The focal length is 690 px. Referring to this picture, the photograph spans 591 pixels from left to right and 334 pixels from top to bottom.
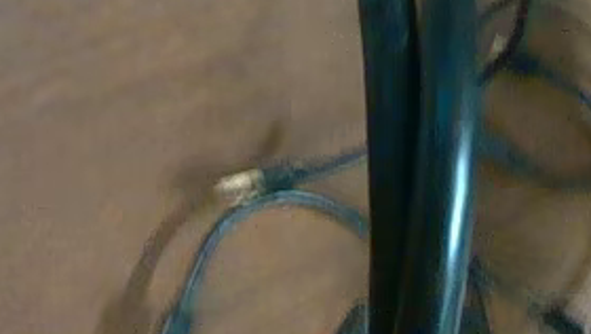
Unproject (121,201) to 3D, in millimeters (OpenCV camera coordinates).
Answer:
(-79, 15, 345)

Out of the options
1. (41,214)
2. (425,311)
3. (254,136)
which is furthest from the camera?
(254,136)

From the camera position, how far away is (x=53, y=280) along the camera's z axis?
330 mm

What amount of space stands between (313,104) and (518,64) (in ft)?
0.435

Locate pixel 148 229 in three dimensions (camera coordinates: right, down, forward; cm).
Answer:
(-6.6, 2.8, 34.2)

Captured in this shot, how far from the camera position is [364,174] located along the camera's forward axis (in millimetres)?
366

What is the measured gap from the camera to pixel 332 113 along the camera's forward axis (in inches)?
14.75

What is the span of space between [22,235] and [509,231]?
0.238 metres

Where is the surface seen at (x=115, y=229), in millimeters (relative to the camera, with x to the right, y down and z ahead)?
(-80, 27, 340)

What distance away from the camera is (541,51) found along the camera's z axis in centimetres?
40.9

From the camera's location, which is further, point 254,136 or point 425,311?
point 254,136

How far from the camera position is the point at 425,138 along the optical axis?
0.236 feet

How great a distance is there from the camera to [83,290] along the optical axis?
0.330 meters

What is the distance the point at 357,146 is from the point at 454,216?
30.0 centimetres

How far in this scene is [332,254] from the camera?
0.350 m

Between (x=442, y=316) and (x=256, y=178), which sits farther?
(x=256, y=178)

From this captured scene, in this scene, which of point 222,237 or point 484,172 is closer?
point 222,237

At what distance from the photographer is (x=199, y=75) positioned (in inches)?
14.57

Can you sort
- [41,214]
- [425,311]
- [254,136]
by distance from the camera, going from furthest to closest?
[254,136]
[41,214]
[425,311]

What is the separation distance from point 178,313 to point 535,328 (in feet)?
0.586

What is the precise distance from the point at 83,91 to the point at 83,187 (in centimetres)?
4.8

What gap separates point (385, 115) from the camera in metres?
0.075
